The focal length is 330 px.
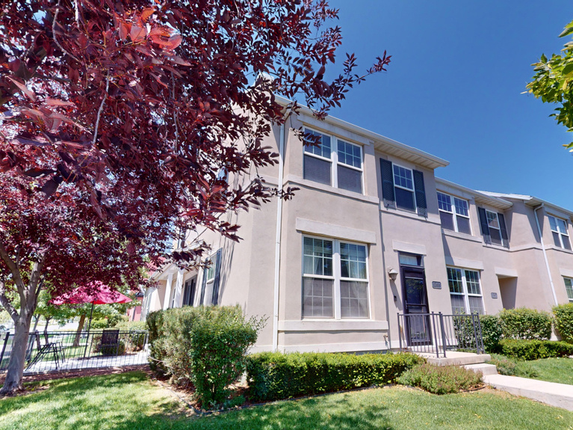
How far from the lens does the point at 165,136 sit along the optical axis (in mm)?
2722

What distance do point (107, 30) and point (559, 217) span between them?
20.4 meters

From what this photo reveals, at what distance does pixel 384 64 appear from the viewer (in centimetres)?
347

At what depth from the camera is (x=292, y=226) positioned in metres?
8.02

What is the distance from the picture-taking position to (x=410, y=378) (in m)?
6.59

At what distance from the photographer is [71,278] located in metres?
8.10

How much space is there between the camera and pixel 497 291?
41.3 ft

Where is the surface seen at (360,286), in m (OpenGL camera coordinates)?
(2.00, -1.89, -8.54)

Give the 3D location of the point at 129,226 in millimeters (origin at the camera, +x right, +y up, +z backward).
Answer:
(-1415, -109, -3099)

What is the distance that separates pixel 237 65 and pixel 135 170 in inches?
50.3

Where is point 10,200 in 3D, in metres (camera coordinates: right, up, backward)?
(-4.77, 0.25, -6.08)

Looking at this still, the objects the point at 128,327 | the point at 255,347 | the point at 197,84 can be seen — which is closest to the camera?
the point at 197,84

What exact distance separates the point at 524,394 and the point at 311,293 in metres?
4.62

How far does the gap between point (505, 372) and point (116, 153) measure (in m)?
9.36

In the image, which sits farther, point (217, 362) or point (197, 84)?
point (217, 362)

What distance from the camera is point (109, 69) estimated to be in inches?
71.2

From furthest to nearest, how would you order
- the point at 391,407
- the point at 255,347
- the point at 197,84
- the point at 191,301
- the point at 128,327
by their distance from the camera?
the point at 128,327
the point at 191,301
the point at 255,347
the point at 391,407
the point at 197,84

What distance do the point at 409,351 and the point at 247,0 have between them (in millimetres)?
8449

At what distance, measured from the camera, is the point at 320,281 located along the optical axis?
803 centimetres

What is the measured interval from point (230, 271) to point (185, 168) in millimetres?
6321

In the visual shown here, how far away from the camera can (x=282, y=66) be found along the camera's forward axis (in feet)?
11.4

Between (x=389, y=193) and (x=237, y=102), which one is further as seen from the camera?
(x=389, y=193)

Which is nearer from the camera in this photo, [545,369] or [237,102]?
[237,102]
